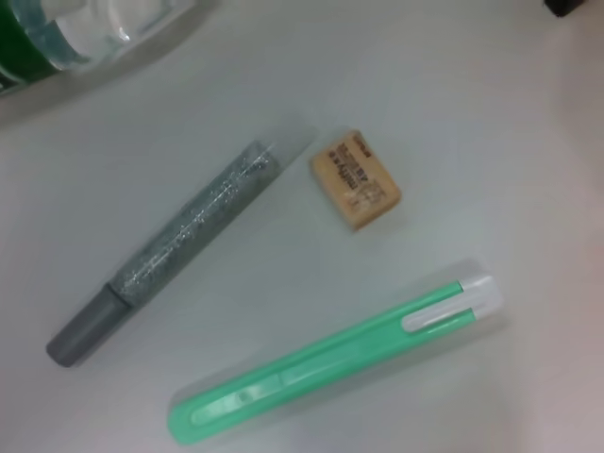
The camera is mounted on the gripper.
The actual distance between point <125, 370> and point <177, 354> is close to 2 cm.
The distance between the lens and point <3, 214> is 23 cm.
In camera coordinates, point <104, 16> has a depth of 24 cm.
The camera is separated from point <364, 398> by 21 cm.
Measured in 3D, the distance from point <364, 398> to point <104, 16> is 19 cm.
